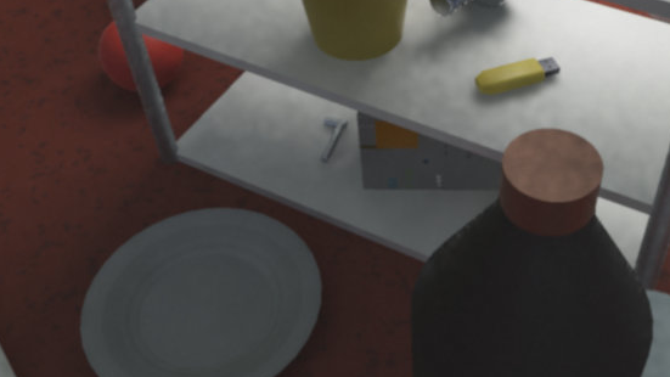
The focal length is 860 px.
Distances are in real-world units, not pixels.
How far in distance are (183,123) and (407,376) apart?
302 mm

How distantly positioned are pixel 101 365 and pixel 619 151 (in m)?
0.35

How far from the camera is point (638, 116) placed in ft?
1.64

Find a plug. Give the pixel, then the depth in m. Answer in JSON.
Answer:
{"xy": [516, 76], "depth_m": 0.517}

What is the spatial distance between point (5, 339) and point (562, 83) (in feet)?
1.33

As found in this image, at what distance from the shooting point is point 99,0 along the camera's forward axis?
853mm

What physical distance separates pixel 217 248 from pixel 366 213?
111 millimetres

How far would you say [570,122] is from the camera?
50.0cm

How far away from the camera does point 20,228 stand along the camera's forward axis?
667mm

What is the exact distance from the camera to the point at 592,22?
1.835ft

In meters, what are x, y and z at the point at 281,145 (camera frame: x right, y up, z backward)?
(-0.042, 0.035, -0.690)

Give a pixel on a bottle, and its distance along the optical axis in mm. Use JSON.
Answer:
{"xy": [529, 324], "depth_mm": 268}

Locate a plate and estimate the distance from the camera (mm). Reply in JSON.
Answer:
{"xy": [201, 308], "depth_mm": 600}

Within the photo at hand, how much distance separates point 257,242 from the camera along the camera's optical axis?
0.62 meters

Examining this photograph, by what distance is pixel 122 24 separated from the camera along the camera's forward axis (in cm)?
59.4

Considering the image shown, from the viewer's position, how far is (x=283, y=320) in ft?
1.90

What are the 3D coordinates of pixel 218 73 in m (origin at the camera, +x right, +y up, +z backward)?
(-0.103, 0.102, -0.767)
